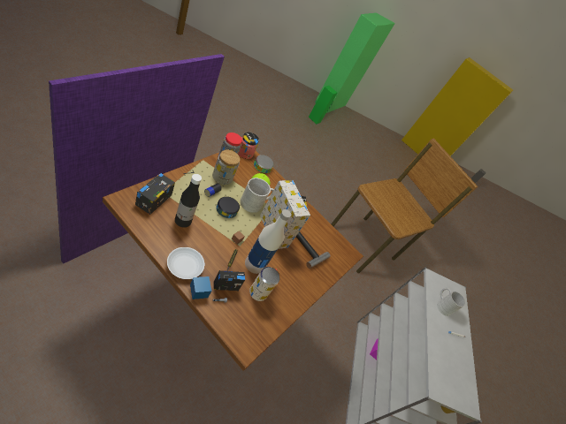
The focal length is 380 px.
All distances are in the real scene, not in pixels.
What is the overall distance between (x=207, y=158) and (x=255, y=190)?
255 mm

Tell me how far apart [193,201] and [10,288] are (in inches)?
46.31

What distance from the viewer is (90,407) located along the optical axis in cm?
162.4

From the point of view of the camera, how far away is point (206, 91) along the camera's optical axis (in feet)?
5.795

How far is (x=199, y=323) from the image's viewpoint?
2025 millimetres

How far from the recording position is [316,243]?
5.089 ft

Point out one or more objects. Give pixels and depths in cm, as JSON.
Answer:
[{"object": "bottle", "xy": [267, 244], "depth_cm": 122.5}, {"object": "jar", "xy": [248, 145], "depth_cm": 164.5}, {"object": "box", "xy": [155, 193], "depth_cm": 131.0}, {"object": "bowl", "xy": [186, 262], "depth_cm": 127.1}]

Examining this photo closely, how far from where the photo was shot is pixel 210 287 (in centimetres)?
120.1

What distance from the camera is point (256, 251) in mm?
1273

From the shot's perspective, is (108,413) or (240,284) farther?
(108,413)

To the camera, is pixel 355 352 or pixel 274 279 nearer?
pixel 274 279

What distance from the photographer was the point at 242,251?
4.563ft

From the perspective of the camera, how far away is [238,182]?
1599 millimetres

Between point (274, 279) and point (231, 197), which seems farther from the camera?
point (231, 197)

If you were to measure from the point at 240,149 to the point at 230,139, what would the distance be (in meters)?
0.137

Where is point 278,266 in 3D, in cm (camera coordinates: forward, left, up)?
(140.9, 1.8, -19.9)

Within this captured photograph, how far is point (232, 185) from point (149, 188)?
1.190 feet

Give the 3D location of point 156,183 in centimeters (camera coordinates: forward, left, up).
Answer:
(134.0, 44.2, 10.0)
